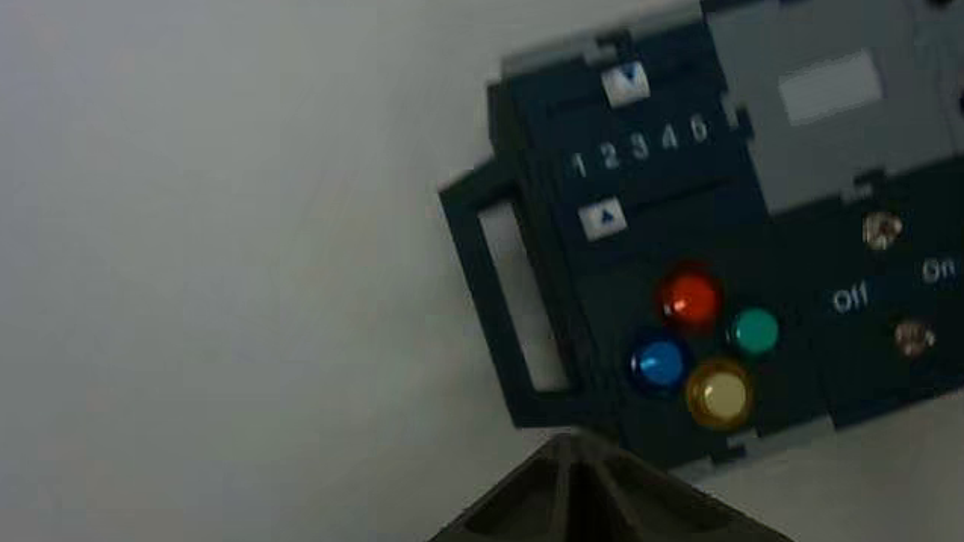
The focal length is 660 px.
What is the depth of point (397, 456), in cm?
38.8
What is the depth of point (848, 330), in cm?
31.8
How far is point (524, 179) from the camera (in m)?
0.310
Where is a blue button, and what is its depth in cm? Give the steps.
Location: (660, 364)
Edge pixels: (630, 364), (684, 364)
Apparent span = 684 − 630 = 54 px
Real span ≈ 2.5 cm
Distance from the camera = focal length × real span ÷ apparent span = 660 × 2.5 ÷ 54 = 30.6 cm
